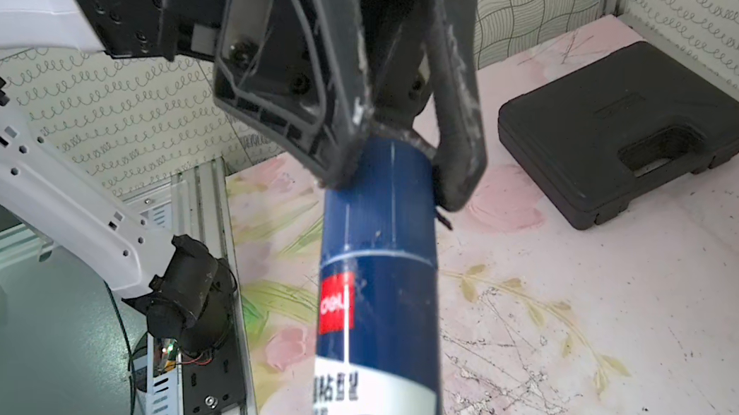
width of the black case?
9.4 in.
What is the distance between the camera and the black case?
22.4 in.
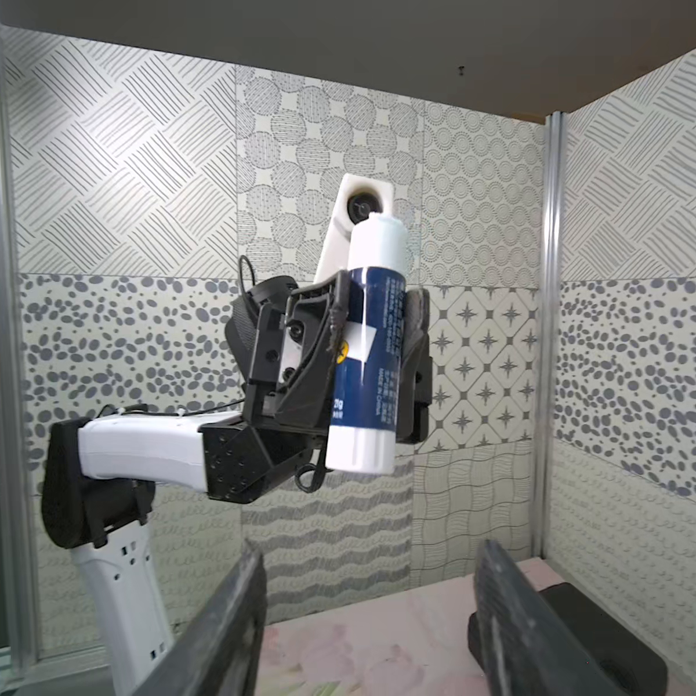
width of the white-and-dark-blue cylindrical glue stick?
0.9 in.
What is the distance between the camera and the white-and-dark-blue cylindrical glue stick?
5.5 in.
